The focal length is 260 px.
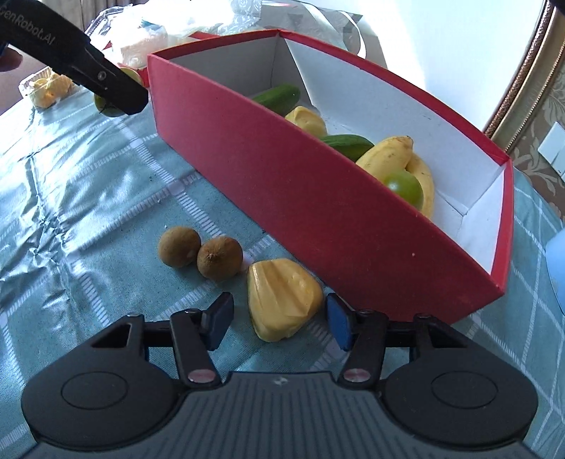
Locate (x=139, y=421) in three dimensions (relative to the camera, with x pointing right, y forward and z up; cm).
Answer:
(-2.8, 3.7, -3.7)

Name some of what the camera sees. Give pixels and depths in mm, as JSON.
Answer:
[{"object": "box wall", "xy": [317, 211], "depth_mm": 141}]

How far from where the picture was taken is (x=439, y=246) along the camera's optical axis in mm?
97

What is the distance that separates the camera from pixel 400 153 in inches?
8.12

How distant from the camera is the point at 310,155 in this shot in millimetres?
122

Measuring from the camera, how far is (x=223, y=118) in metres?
0.15

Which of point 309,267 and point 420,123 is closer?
point 309,267

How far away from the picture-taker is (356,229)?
5.03 inches

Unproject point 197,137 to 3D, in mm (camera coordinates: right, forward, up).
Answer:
(-65, 190, 76)

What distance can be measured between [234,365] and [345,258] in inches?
3.62

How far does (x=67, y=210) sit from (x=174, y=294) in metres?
0.14

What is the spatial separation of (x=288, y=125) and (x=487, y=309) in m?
0.23

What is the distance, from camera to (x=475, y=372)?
0.156ft

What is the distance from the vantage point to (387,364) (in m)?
0.14

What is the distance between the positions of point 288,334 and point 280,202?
79mm

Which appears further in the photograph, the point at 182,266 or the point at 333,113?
the point at 333,113

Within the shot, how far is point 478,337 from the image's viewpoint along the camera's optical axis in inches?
6.58

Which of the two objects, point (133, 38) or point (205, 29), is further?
point (205, 29)
